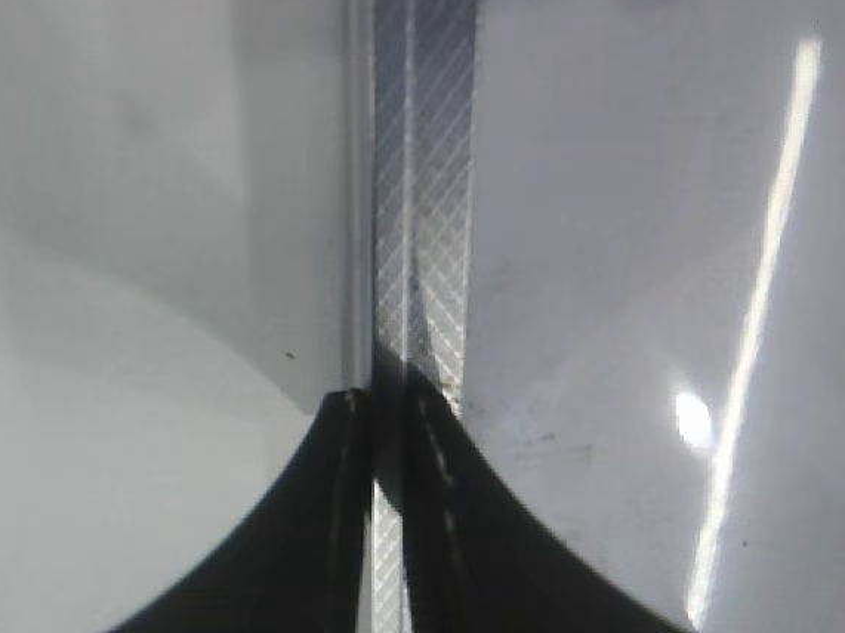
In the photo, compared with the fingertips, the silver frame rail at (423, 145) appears higher.
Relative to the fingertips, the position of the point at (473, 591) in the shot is lower.
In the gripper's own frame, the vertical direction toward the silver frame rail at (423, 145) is up.
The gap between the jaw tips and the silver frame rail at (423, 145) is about 2 inches.
